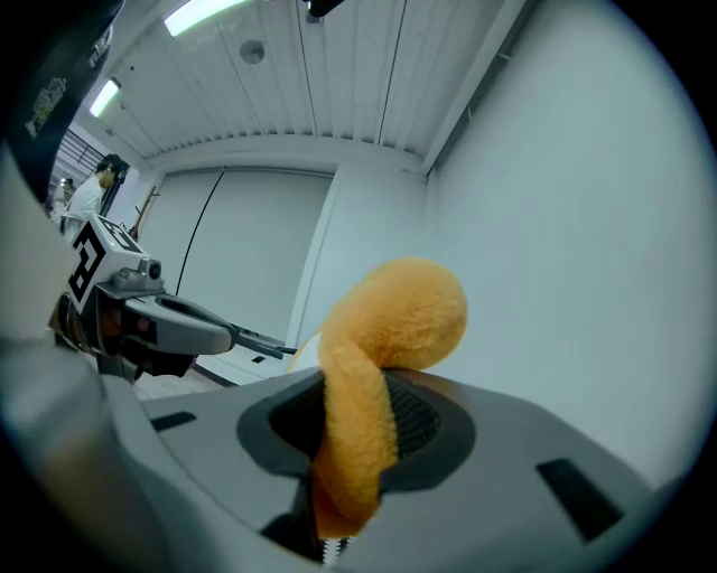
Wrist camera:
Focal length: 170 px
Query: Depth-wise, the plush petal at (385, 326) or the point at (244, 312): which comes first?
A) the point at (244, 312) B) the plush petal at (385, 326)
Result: B
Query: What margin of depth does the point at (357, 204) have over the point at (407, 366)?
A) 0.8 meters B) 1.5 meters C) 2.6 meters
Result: B
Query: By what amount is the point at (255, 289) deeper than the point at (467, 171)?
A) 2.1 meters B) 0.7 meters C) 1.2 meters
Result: B
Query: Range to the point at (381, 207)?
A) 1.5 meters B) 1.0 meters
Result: A
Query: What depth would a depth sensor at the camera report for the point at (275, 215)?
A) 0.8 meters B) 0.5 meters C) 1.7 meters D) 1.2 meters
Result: C
